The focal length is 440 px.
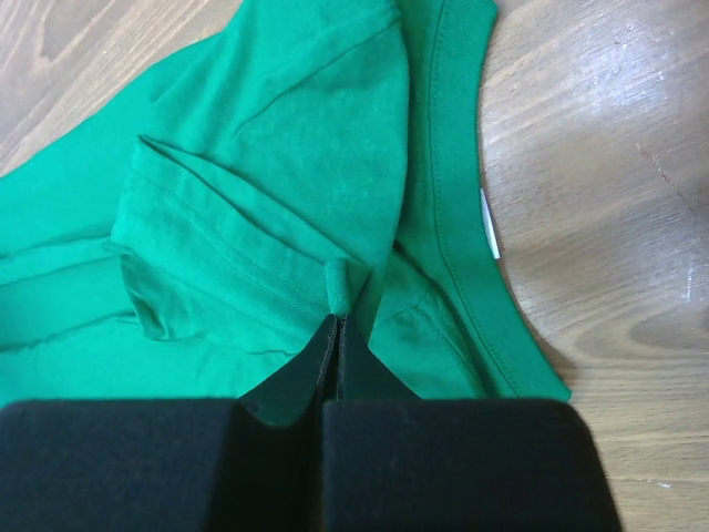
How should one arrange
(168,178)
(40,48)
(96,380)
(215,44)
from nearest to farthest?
1. (215,44)
2. (168,178)
3. (40,48)
4. (96,380)

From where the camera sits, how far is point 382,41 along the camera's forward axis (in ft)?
0.581

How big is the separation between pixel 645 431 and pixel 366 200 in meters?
0.152

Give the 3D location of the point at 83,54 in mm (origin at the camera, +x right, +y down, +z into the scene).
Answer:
(-177, -138, 277)

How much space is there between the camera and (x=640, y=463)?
0.180 m

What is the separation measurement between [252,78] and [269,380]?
6.61 inches

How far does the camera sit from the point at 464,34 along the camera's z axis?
0.168 meters

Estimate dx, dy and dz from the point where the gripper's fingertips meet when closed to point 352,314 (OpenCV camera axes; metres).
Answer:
(0.004, -0.004, 0.001)

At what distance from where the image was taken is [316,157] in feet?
0.677

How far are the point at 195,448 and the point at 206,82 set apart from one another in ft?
0.755

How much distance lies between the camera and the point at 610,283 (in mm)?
168

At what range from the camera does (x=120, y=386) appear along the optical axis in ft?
1.163

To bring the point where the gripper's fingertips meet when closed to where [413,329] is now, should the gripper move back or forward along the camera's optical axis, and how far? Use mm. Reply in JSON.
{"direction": "forward", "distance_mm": 56}

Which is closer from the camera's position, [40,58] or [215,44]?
[215,44]

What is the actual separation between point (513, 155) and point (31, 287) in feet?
1.331

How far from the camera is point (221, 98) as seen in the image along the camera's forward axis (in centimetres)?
22.1

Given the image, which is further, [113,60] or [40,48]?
[40,48]

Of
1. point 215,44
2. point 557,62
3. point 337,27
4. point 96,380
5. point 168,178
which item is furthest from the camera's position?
point 96,380

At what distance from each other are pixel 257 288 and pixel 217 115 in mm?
93

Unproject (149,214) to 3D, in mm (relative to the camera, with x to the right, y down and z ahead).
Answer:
(-122, -31, 253)

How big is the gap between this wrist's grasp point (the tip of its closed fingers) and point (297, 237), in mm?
84

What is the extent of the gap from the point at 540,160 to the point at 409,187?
0.055m

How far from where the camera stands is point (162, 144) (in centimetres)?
24.8

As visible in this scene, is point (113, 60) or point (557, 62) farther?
point (113, 60)

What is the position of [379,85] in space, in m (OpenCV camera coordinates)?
(0.009, -0.078, 0.185)

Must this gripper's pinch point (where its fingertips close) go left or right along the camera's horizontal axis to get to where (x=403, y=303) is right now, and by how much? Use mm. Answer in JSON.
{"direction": "right", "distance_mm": 28}

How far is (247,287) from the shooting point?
238mm
